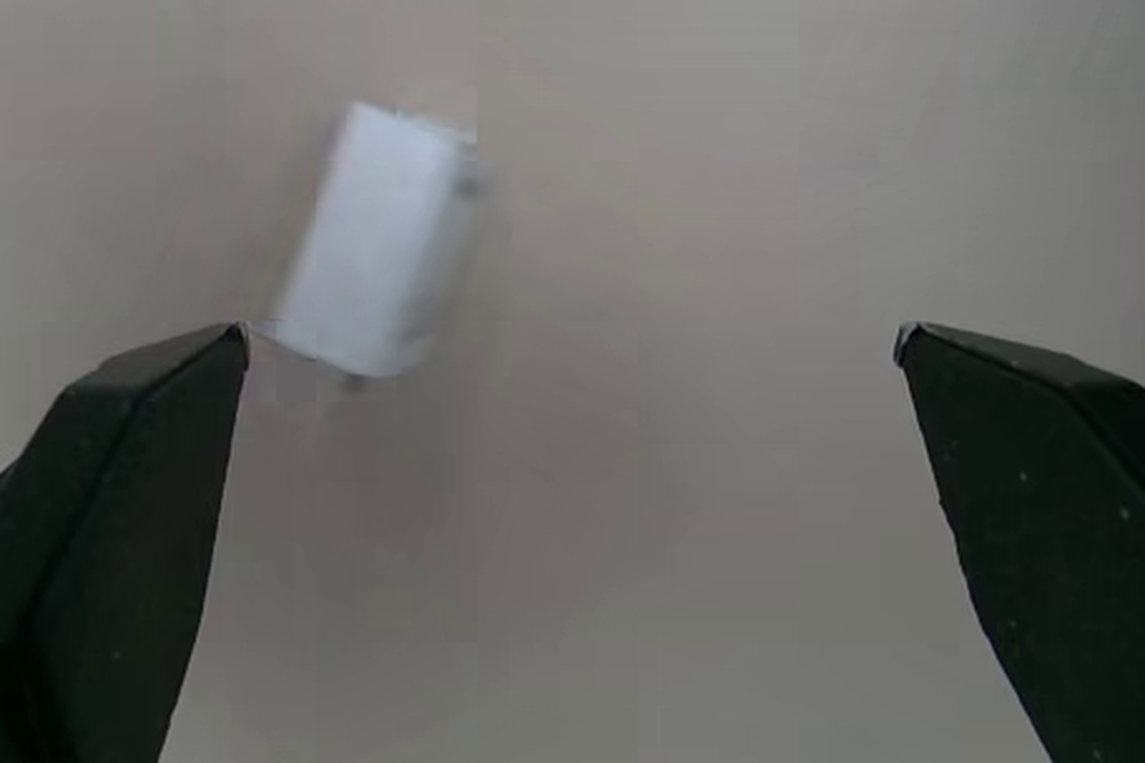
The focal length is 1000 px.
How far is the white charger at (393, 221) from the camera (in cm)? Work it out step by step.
Actual size ≈ 4.4 cm
Opposite edges: (334, 368), (433, 123)
Apparent size = sqrt((433 - 334)^2 + (368 - 123)^2) = 264 px
Distance from the camera = focal length * actual size / apparent size = 1000 * 4.4 / 264 = 16.7 cm
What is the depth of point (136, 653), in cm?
7.2
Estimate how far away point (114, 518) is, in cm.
6.8
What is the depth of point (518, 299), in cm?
19.3
